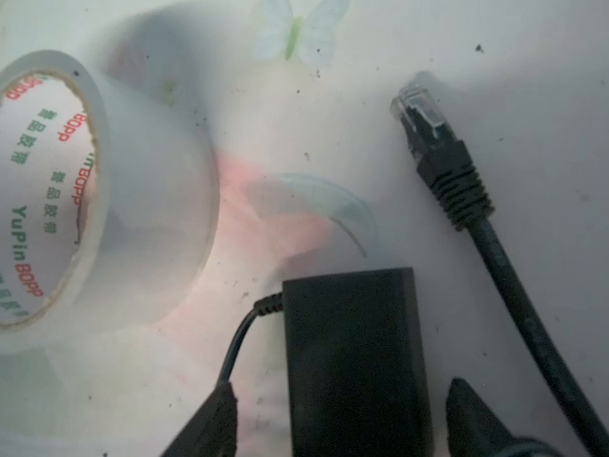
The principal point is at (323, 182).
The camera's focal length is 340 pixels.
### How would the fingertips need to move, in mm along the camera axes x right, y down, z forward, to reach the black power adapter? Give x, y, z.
(6, -12, -7)

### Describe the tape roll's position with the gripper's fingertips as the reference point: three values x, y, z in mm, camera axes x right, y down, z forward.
(-122, -54, 69)

